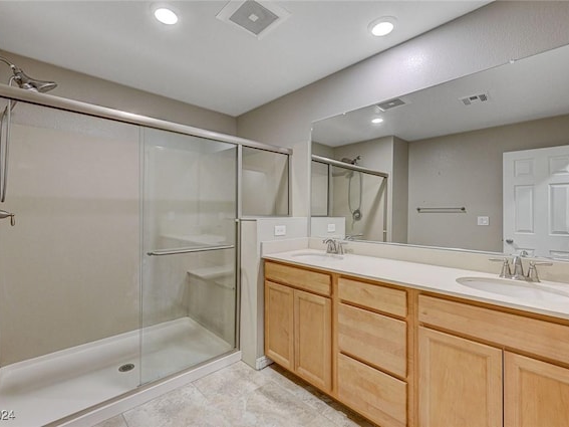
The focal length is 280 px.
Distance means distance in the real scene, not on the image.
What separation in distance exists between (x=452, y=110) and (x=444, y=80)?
0.63ft

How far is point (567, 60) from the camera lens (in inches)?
56.9

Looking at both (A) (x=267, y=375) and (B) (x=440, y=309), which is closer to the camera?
(B) (x=440, y=309)

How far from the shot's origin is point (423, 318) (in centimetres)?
133

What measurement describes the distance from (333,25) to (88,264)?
2681 mm

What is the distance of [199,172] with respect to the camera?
228cm

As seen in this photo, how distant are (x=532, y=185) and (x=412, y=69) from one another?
1.03 metres

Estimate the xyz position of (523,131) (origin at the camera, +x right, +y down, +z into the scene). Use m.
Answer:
(1.30, -0.45, 1.56)

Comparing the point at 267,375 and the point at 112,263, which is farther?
the point at 112,263

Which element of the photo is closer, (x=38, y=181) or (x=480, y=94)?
(x=480, y=94)

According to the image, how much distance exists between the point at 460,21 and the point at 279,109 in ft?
5.37

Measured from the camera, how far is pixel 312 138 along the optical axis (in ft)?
8.51

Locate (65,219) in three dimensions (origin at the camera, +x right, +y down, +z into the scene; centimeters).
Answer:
(-183, 5, 231)

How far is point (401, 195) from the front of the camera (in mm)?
2045

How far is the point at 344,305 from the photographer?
1.66 m

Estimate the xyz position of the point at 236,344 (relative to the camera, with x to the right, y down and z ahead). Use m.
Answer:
(-0.41, 1.10, 2.35)

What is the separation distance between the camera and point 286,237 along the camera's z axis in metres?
2.43

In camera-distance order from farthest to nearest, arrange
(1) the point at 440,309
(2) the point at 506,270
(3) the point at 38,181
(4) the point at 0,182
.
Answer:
(3) the point at 38,181
(4) the point at 0,182
(2) the point at 506,270
(1) the point at 440,309

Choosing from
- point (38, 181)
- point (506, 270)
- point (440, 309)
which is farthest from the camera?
point (38, 181)

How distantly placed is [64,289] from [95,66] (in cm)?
185

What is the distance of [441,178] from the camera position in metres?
1.87

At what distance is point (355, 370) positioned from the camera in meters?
1.59

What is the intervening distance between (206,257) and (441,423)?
1.83 metres
